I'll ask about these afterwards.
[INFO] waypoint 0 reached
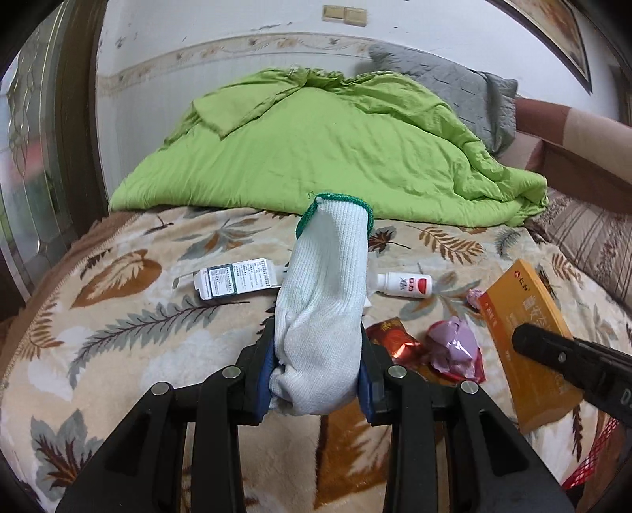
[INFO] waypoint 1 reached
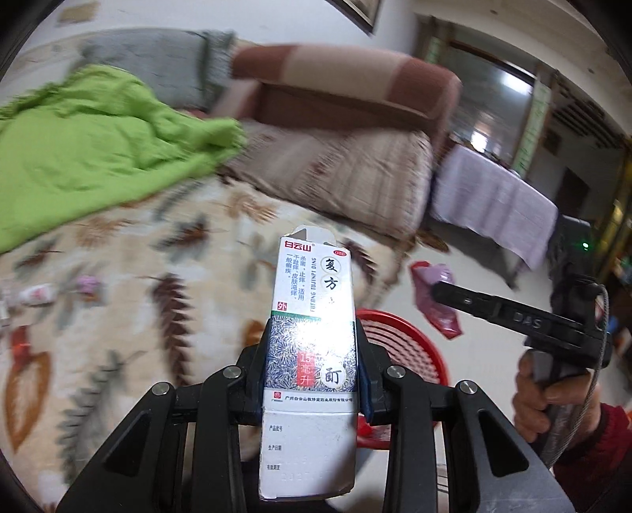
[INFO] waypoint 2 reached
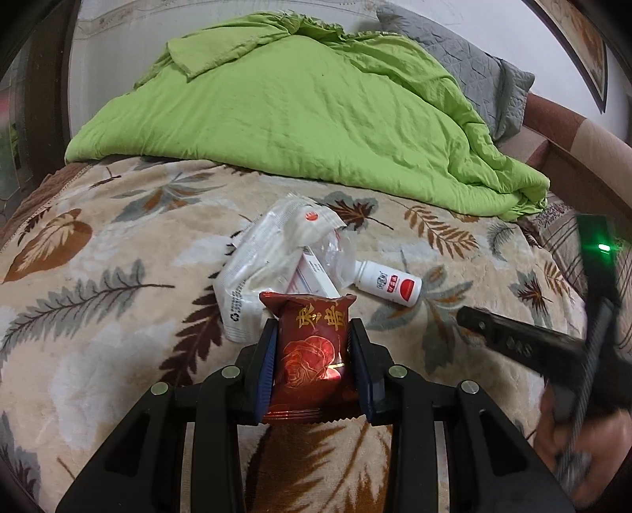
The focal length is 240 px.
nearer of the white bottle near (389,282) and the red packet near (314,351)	red packet
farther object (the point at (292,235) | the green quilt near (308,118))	green quilt near (308,118)
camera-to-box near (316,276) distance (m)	0.171
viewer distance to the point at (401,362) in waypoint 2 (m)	0.181
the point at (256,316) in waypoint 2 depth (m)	0.161
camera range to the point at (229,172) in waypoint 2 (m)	0.371
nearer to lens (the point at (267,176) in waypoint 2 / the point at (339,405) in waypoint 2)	point at (339,405) in waypoint 2
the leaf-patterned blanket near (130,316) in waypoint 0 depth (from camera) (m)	0.230
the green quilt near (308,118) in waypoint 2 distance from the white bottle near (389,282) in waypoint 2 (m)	0.355
